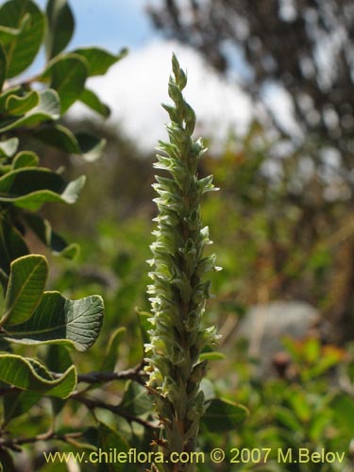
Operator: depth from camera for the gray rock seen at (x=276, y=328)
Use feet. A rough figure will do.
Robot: 10 feet or so.
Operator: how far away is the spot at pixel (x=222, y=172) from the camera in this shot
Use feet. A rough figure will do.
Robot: Looks like 11 feet.
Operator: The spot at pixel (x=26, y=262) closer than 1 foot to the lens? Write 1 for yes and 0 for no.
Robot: 0
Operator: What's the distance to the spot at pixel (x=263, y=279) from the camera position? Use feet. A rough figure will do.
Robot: 10 feet or so.
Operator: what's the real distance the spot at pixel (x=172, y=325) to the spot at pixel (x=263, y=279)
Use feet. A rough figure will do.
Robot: 8 feet
